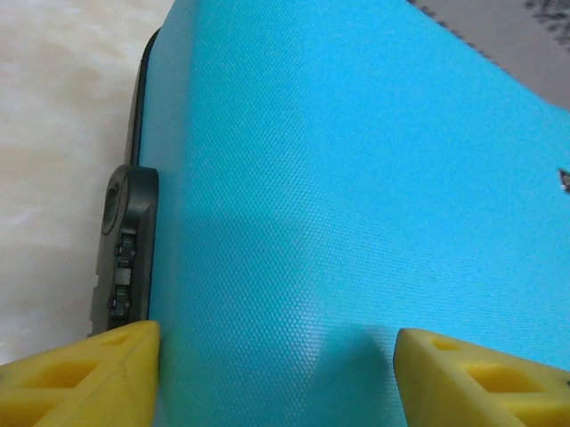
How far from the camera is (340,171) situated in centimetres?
11.6

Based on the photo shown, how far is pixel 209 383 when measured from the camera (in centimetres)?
8.5

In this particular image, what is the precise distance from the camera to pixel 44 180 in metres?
0.243

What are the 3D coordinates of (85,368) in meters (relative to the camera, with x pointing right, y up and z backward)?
(-0.040, -0.031, -0.071)

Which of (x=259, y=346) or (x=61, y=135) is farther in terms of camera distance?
(x=61, y=135)

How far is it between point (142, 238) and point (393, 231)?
0.274ft

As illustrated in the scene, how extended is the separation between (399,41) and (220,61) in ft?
0.302

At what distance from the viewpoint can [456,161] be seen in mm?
159

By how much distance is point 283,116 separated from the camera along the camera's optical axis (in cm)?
11.0

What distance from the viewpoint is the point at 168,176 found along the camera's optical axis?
11.0cm

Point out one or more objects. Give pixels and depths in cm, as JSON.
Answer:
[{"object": "black lock", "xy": [126, 250], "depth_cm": 10.7}, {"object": "turquoise shell", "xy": [338, 178], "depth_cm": 11.4}]

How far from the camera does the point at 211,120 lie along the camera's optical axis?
107mm

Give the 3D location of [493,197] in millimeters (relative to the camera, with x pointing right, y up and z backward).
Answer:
(105, 9, -169)

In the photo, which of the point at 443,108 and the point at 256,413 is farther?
the point at 443,108

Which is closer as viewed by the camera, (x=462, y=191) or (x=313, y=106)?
(x=313, y=106)

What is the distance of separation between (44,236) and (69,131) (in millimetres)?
81

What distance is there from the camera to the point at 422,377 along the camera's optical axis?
7.8 centimetres
